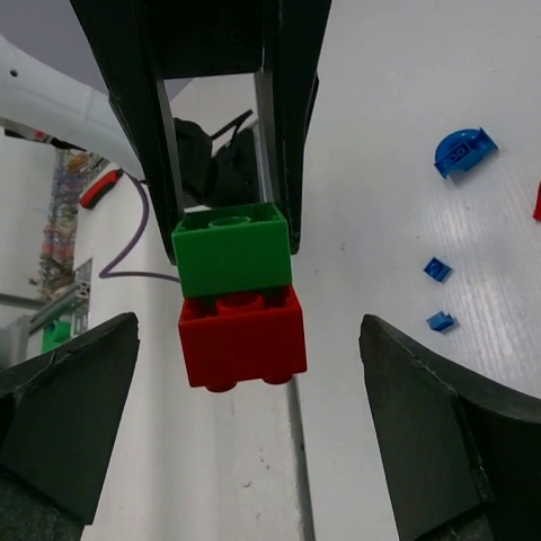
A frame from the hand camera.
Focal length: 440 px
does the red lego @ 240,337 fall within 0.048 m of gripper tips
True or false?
True.
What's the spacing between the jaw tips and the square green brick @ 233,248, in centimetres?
3.6
